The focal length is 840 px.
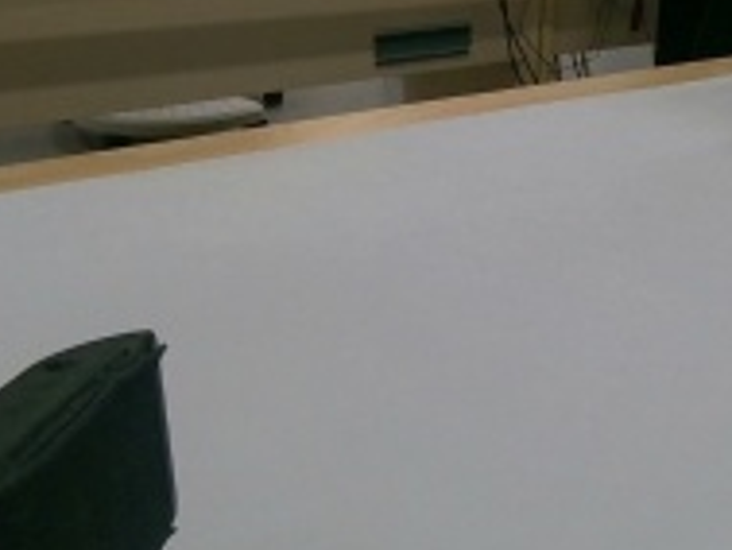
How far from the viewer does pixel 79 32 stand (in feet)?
4.658

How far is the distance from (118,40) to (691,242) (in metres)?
1.264

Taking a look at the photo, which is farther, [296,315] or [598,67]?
[598,67]

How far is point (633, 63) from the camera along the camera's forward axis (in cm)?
186.3

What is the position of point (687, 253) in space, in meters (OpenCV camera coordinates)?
(0.143, -0.010, 0.359)

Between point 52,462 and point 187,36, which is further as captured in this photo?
point 187,36

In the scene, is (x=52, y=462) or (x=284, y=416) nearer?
(x=52, y=462)

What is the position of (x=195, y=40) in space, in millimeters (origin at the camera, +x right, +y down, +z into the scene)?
(-282, -397, 1496)

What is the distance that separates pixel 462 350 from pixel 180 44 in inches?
51.41

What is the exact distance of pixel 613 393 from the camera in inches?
10.69

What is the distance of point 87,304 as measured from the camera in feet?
1.111

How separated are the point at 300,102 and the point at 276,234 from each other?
145.1 cm

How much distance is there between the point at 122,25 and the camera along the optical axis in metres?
1.438

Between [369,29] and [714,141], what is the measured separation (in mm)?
1199

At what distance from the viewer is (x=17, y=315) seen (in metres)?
0.333

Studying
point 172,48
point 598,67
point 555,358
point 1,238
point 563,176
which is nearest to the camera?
point 555,358

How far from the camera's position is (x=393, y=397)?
276 millimetres

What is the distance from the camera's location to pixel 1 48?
139.0 cm

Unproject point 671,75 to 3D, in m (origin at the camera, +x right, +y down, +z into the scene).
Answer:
(0.250, -0.163, 0.664)

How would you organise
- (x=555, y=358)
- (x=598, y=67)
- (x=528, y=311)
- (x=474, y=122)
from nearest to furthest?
(x=555, y=358) → (x=528, y=311) → (x=474, y=122) → (x=598, y=67)

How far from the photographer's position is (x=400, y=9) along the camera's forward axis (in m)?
1.608

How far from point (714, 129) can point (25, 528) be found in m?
0.511

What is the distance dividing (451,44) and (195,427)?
1520 millimetres
